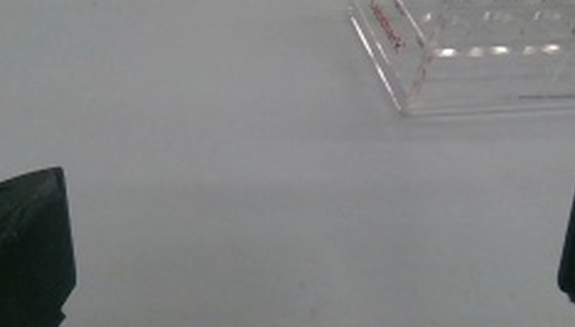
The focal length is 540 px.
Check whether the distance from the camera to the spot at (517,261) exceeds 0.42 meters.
No
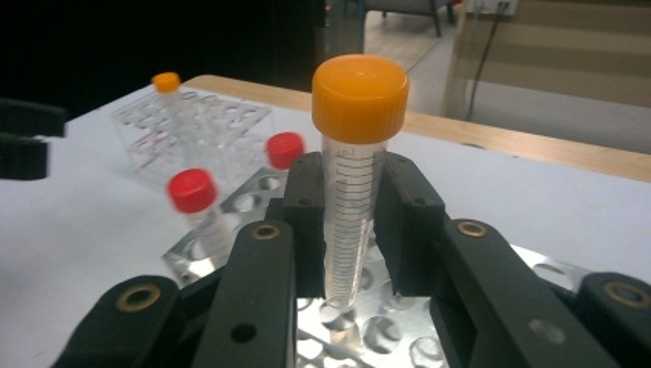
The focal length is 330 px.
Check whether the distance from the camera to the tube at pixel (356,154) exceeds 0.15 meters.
No
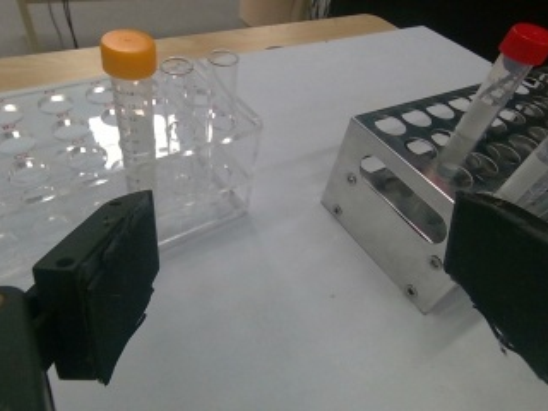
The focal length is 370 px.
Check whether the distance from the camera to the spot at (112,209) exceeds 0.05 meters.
Yes
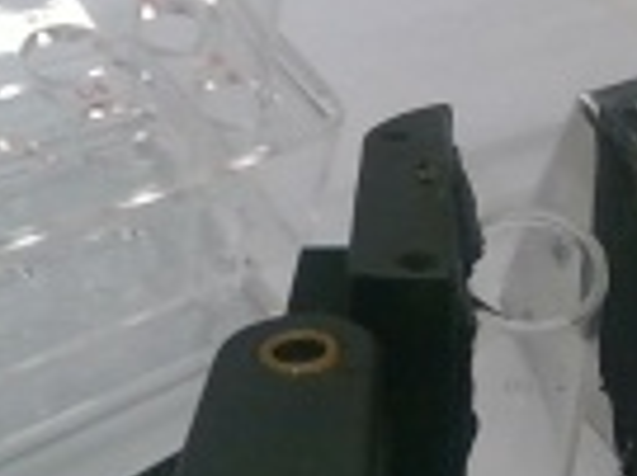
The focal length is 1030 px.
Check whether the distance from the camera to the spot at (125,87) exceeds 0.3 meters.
No
